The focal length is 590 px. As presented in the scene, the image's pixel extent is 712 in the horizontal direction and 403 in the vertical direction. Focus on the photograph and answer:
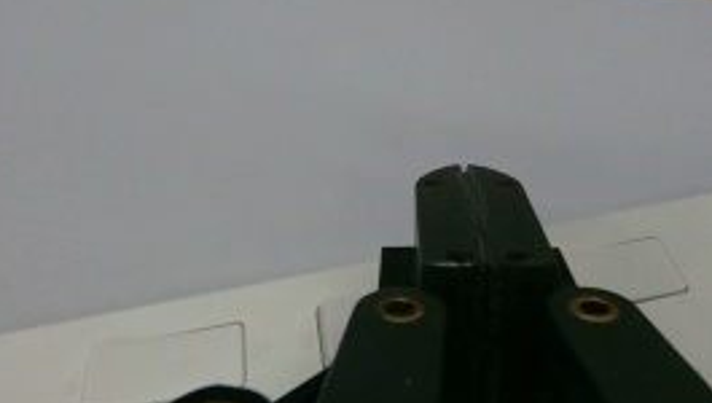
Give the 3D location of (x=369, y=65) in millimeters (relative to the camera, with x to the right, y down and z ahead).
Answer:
(5, -48, 204)

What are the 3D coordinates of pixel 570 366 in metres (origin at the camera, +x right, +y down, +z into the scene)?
(0.024, 0.018, 0.062)

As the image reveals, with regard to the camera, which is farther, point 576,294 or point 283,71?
point 283,71

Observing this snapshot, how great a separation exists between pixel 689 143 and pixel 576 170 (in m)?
0.04

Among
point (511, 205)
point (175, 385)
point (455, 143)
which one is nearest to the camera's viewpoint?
point (511, 205)

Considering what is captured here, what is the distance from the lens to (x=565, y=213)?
6.11 inches

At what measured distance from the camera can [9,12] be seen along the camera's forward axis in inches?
9.82

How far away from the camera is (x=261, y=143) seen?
0.607 feet

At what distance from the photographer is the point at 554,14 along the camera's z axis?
0.21 m

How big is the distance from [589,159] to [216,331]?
4.48 inches

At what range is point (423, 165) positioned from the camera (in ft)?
0.56

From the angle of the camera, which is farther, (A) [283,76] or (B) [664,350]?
(A) [283,76]

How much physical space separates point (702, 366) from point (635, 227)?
32 mm

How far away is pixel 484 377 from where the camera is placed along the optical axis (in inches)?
3.08

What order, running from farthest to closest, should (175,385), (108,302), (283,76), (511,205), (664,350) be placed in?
(283,76) > (108,302) > (175,385) > (511,205) > (664,350)

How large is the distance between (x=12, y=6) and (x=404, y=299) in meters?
0.25

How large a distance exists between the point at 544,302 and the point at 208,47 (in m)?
0.18

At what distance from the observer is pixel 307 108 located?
7.60 inches

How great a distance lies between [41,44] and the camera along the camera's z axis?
0.23m

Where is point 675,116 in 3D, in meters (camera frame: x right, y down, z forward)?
(0.101, -0.027, 0.173)

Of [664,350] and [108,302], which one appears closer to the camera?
[664,350]

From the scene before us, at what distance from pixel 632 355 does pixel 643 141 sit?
127mm

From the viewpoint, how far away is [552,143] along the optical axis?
0.17 metres
